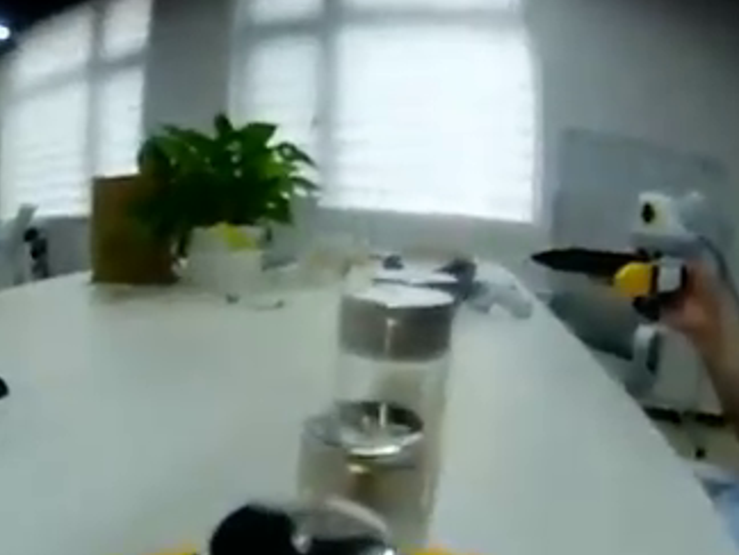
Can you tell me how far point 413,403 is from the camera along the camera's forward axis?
21.3 centimetres

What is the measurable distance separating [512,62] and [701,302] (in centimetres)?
226.5

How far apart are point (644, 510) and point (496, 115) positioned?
2.396m

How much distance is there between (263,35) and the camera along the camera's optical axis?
2577 millimetres

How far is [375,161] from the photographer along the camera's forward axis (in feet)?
8.315

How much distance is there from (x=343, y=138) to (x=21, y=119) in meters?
2.838

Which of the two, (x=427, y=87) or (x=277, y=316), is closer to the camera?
(x=277, y=316)

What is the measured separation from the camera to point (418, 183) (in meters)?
2.492

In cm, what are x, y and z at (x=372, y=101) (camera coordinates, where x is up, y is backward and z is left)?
(96.7, -250.1, -4.1)

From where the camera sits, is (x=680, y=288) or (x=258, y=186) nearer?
(x=680, y=288)

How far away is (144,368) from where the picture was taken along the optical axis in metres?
0.445

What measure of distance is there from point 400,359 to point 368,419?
0.050 meters

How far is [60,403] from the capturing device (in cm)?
33.9

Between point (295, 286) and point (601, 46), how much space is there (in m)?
2.279

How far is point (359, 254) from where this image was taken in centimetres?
128.9

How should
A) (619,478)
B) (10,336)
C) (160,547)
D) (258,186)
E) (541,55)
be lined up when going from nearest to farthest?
(160,547), (619,478), (10,336), (258,186), (541,55)

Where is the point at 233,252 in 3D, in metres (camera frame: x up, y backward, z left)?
(0.051, -0.872, 0.253)

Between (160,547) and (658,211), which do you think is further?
(658,211)

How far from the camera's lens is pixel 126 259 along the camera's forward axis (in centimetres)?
97.3

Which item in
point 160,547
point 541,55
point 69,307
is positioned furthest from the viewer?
point 541,55

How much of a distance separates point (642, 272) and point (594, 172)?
1.812 metres

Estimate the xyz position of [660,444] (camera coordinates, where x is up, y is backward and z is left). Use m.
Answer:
(-0.130, -0.340, -0.259)

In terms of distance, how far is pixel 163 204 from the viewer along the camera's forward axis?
0.890 metres
